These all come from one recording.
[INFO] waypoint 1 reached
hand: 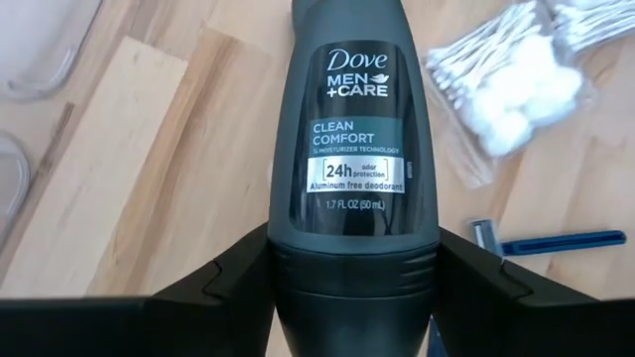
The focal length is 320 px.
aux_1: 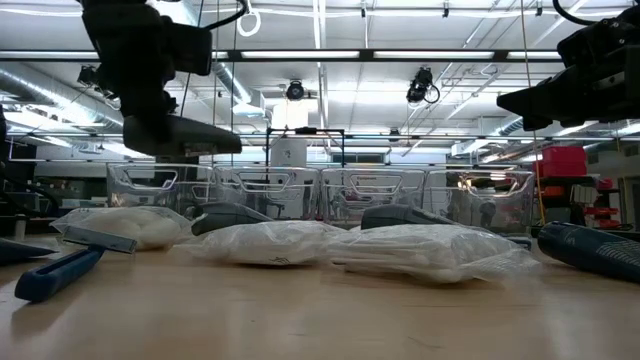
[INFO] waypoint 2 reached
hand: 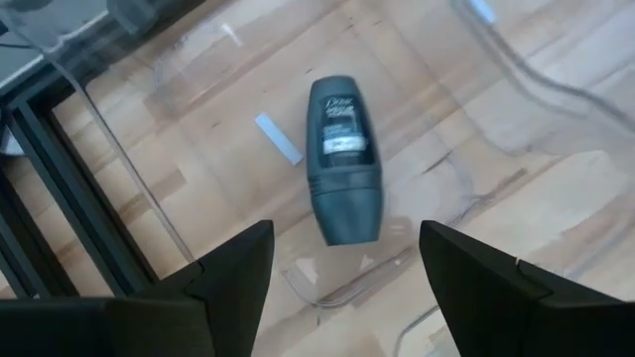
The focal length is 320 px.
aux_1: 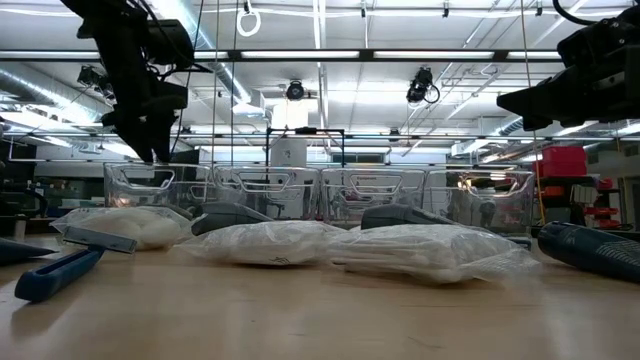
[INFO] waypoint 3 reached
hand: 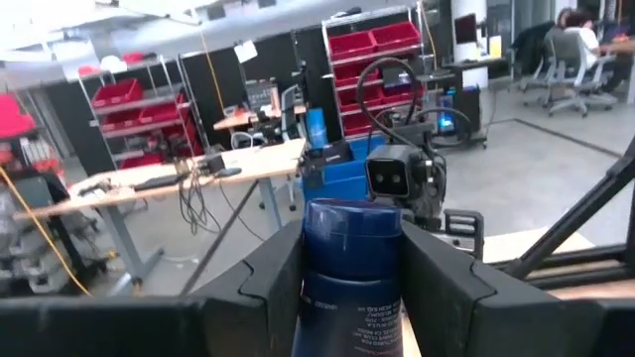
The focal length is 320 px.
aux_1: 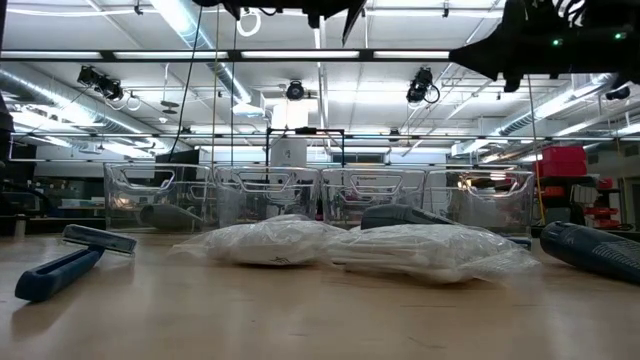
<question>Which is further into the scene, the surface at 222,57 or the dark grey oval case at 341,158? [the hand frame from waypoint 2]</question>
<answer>The surface at 222,57.</answer>
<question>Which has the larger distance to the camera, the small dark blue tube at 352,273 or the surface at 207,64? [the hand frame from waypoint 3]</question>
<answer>The surface at 207,64.</answer>
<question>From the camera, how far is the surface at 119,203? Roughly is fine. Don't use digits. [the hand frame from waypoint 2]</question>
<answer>Twenty-three centimetres.</answer>
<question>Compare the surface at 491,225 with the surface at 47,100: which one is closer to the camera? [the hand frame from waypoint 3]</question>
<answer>The surface at 491,225.</answer>
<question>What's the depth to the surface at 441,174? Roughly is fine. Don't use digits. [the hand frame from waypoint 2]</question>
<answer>Twenty-two centimetres.</answer>
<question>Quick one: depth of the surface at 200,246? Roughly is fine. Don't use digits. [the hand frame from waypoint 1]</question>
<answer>Nineteen centimetres.</answer>
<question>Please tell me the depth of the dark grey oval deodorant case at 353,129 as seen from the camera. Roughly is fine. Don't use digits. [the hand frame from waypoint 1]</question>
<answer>Eight centimetres.</answer>
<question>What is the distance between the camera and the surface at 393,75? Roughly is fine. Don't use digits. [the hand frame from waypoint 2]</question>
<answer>Twenty-three centimetres.</answer>
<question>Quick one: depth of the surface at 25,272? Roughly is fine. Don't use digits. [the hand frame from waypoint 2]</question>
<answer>Twenty-one centimetres.</answer>
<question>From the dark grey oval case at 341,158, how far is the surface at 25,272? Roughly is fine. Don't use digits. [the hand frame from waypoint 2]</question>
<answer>Twenty-three centimetres.</answer>
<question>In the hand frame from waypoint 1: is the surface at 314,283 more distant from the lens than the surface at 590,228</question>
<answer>No.</answer>
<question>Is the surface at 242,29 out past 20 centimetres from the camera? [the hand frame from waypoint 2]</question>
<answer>Yes.</answer>
